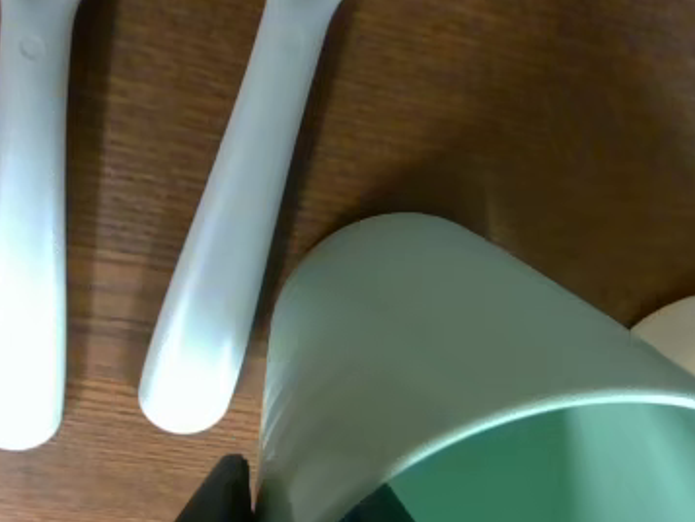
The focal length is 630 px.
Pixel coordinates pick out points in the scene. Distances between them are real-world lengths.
Measure how far the point at <32, 347> and the point at <98, 8> are from each other. Roughly is fine.
0.08 meters

Compute the depth of the point at <670, 6> in camera coordinates. Roughly is fine.
0.14 meters

In this image, is the point at <36, 273> over 0.07 meters away from the camera?
yes

I need to know which is nearer the camera, the point at <363, 191> or the point at <98, 8>.
the point at <98, 8>

Along the viewing direction, how far away is the point at <4, 69>? Roughly is fine.
0.11 meters

The point at <32, 347> is how far from the camera? Roughly is fine.
0.14 meters

